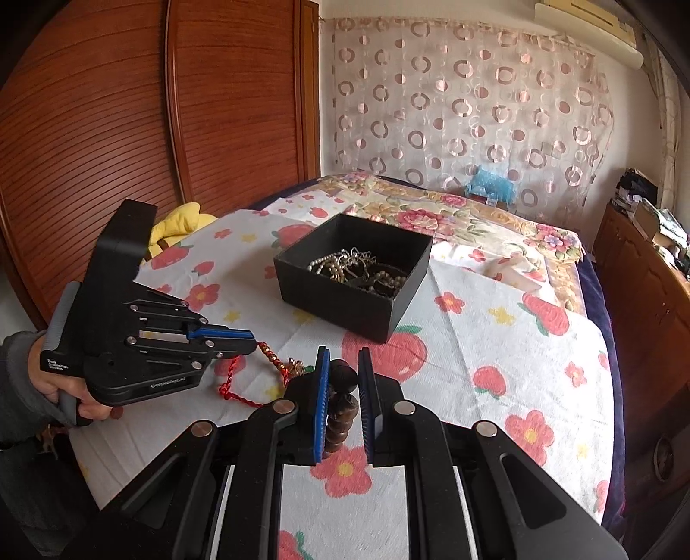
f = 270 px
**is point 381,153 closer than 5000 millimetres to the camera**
yep

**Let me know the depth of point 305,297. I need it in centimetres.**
26.5 centimetres from the camera.

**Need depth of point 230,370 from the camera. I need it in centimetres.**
The camera is 21.6 centimetres from point 230,370.

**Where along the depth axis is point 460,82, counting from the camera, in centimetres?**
Approximately 131.9 centimetres.

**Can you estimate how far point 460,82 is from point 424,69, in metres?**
My estimate is 0.279 metres.

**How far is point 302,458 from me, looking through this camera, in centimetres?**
6.6 centimetres from the camera.

